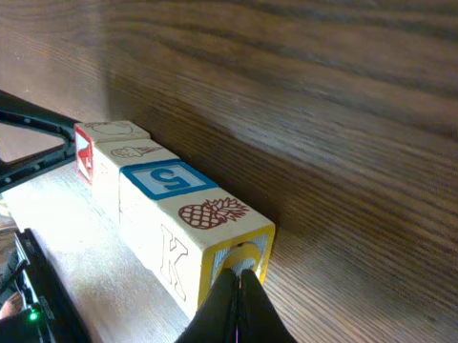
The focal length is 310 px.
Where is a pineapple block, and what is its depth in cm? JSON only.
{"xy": [194, 232], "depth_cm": 9.4}
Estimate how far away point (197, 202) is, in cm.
11.1
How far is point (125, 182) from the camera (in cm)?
12.0
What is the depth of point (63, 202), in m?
0.323
